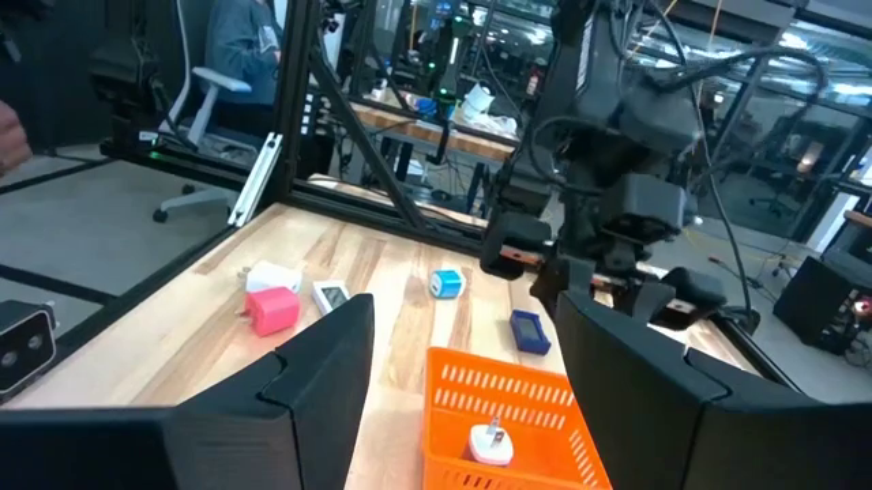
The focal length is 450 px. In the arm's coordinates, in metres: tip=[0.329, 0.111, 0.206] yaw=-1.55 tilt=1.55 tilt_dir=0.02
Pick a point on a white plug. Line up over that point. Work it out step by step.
White plug: pixel (267, 276)
Going straight down, the gripper lands: below the picture
Gap right in the picture ≈ -0.149 m
Gap up in the picture ≈ 0.317 m
Picture right, in the arm's axes = (cos(yaw), sin(yaw)) = (cos(-1.55), sin(-1.55)) = (0.021, -1.000)
Picture up, in the arm's axes = (-sin(yaw), cos(yaw)) = (1.000, 0.021)
Move = gap right × picture right + gap up × picture up = -0.149 × (0.021, -1.000) + 0.317 × (1.000, 0.021) = (0.314, 0.156) m
Goal = tip + move = (0.329, 0.111) + (0.314, 0.156) = (0.643, 0.267) m
Length of the move = √(0.314² + 0.156²) = 0.351 m
Lined up to begin with (within 0.02 m)? 0.351 ≥ 0.02, so no
